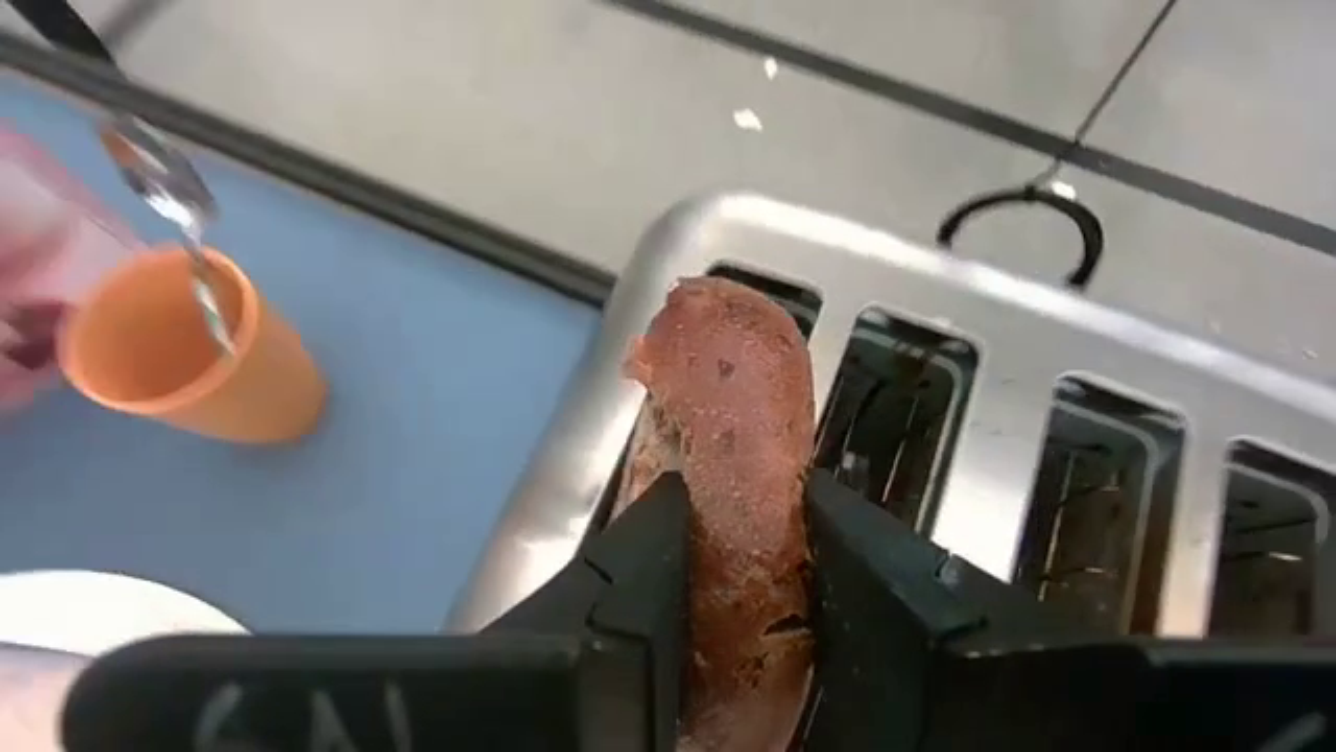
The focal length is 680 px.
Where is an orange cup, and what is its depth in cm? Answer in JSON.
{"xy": [147, 364], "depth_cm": 30.8}
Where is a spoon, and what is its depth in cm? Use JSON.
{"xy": [159, 176], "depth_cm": 27.1}
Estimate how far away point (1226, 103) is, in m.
1.62
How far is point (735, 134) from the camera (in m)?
1.56
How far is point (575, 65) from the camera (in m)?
1.60
